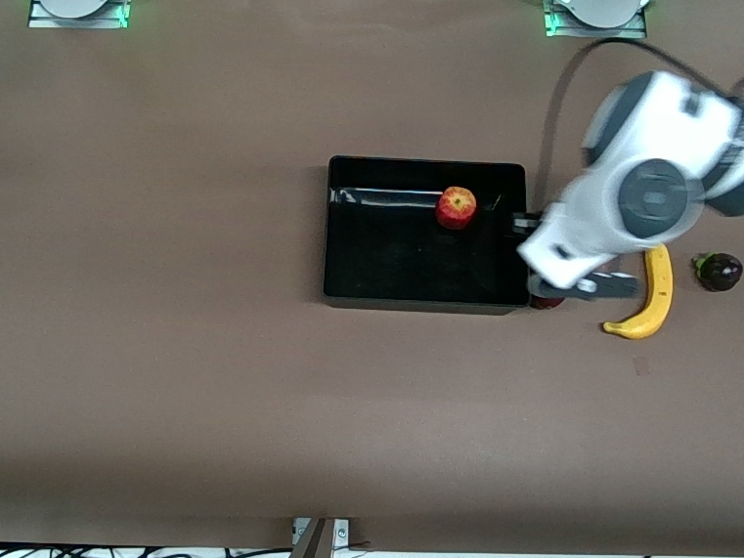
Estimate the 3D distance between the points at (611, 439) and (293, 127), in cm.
75.7
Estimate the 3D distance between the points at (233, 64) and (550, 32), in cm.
62.3
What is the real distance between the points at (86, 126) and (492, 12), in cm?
81.6
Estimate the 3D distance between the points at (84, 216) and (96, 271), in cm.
10.5
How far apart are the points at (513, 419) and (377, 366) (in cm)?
23.1
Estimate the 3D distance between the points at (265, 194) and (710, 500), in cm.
86.7
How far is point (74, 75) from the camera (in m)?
1.222
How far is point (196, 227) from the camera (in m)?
1.125
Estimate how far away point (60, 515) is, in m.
0.972
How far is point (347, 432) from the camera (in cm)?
101.3
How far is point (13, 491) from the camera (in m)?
0.981
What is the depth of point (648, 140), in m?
0.567
